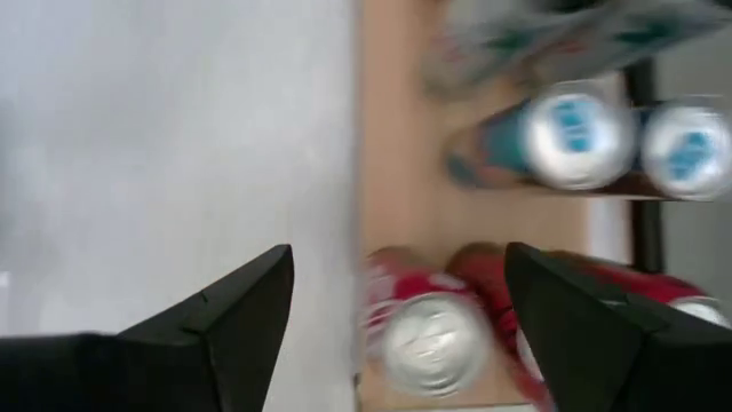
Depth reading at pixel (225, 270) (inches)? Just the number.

13.3

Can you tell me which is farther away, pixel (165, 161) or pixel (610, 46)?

pixel (165, 161)

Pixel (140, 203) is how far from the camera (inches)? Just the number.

13.0

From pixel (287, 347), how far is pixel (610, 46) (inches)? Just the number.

13.0

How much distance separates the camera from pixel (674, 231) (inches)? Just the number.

14.1

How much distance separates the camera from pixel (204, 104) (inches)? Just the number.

13.2

